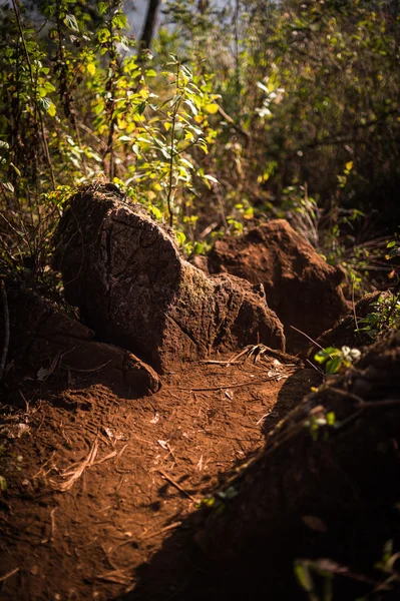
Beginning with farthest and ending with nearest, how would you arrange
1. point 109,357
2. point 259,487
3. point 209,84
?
point 209,84
point 109,357
point 259,487

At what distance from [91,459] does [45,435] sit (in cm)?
30

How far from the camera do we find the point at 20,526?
202 cm

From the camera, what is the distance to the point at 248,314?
3.37 meters

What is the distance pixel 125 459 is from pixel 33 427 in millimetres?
539

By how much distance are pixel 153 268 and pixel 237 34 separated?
482 cm

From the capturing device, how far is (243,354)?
128 inches

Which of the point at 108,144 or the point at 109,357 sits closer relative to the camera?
the point at 109,357

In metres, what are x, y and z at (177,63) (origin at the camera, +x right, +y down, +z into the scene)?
(-0.15, -1.57, 3.12)

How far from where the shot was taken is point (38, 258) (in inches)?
129

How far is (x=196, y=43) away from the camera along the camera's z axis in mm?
6426

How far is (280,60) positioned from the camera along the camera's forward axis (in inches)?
238

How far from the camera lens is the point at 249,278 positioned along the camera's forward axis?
4035 millimetres

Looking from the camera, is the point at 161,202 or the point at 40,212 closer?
the point at 40,212

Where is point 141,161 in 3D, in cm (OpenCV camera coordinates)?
(-68, -163, 550)

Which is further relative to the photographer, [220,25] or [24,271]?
[220,25]

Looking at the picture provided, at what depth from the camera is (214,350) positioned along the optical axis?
10.6 feet

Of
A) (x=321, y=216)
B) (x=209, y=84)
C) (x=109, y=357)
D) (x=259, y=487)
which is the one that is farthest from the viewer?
(x=321, y=216)

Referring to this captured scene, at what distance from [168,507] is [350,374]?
3.34 feet

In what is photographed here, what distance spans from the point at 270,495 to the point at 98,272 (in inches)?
69.1

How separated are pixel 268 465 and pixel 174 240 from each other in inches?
69.8

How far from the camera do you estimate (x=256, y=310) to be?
339cm

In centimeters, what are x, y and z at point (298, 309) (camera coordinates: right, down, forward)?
(89, 8, 423)
